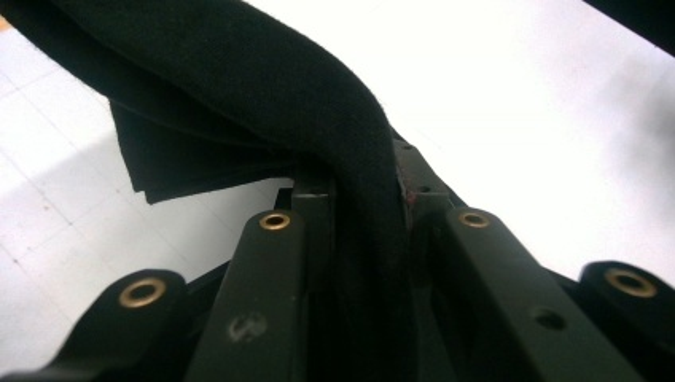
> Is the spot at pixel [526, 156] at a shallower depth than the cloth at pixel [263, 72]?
No
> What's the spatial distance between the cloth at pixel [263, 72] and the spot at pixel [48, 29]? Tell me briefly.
~4.9 centimetres
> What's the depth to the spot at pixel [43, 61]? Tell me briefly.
Approximately 23.4 centimetres.
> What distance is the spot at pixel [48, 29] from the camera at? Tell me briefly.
7.8 centimetres from the camera.
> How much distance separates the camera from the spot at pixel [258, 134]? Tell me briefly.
Roughly 8.4 centimetres.
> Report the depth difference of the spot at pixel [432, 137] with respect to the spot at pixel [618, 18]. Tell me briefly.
-11.0 centimetres, approximately.
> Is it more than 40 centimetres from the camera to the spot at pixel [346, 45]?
No
